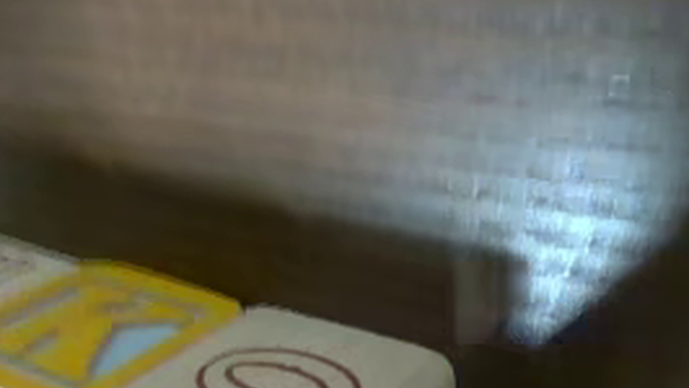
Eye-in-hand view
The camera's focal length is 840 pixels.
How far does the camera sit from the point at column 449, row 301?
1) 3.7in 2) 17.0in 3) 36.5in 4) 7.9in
1)
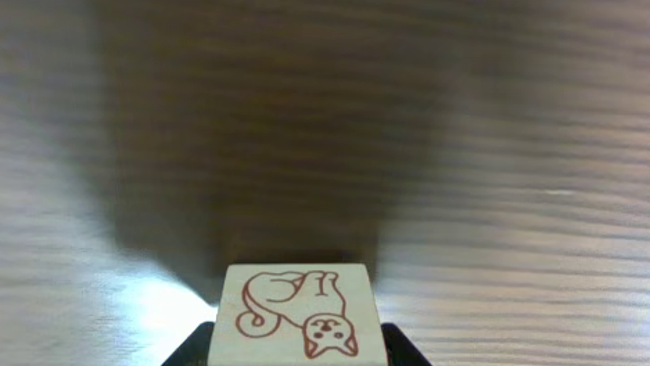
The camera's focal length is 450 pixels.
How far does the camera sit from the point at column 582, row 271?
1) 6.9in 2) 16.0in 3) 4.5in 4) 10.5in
3)
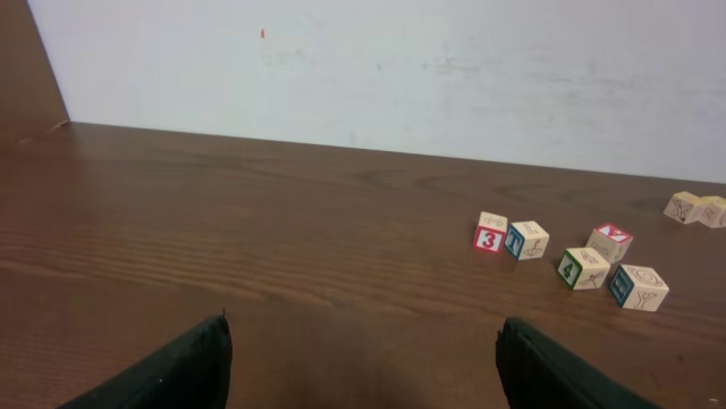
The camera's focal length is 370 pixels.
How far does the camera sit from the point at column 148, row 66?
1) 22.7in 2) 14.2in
1)
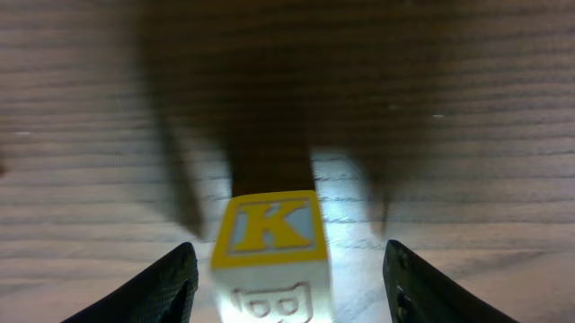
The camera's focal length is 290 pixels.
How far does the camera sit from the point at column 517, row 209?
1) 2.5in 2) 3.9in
2)
